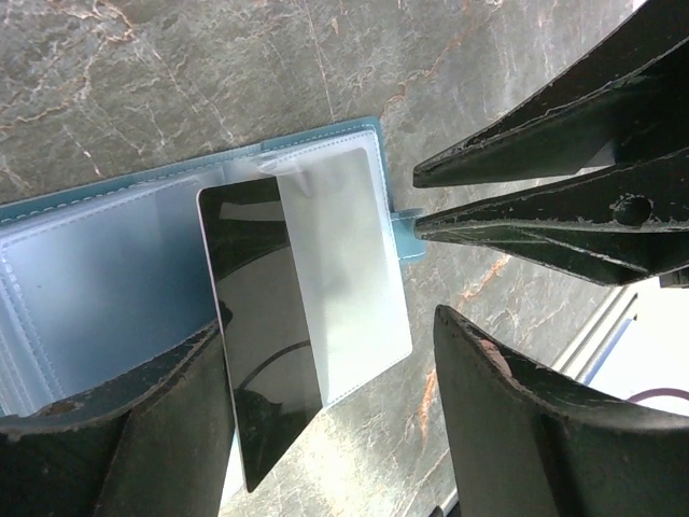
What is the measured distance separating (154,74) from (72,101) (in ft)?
0.07

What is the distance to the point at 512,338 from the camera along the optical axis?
0.31 meters

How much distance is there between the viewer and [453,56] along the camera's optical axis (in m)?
0.22

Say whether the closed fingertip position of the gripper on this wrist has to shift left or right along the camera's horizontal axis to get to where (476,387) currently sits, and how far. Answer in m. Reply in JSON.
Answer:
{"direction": "right", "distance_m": 0.030}

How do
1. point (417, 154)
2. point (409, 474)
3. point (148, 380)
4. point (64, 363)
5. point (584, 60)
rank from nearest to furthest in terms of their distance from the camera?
point (148, 380) → point (64, 363) → point (584, 60) → point (417, 154) → point (409, 474)

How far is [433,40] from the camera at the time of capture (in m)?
0.21

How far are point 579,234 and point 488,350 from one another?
2.88 inches

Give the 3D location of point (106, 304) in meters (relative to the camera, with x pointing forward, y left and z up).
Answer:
(0.116, 0.060, -0.011)

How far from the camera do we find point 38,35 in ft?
0.35

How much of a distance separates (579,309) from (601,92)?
0.31 meters

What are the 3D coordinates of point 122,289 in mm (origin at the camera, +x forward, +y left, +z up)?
(118, 56, -8)

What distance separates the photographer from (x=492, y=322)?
0.29 metres

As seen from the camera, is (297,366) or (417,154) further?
(417,154)

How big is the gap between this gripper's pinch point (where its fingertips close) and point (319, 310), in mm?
7

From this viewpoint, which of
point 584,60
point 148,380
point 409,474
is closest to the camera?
point 148,380

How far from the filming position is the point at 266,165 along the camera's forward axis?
0.473 feet

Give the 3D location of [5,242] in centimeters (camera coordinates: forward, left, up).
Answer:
(10.2, 7.5, 0.3)

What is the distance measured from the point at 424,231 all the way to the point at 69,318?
0.386 feet

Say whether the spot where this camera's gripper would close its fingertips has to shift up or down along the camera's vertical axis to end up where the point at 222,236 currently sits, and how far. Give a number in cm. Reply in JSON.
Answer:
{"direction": "up", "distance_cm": 2.5}

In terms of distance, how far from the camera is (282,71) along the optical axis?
15.6 cm

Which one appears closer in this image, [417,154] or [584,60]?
[584,60]

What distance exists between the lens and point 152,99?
12.8cm

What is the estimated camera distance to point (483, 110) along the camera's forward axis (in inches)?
9.70

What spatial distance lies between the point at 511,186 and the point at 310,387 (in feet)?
0.61

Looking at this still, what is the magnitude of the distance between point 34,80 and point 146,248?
46 mm

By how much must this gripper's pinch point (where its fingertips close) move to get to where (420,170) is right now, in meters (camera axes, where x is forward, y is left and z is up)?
(0.033, -0.032, 0.053)
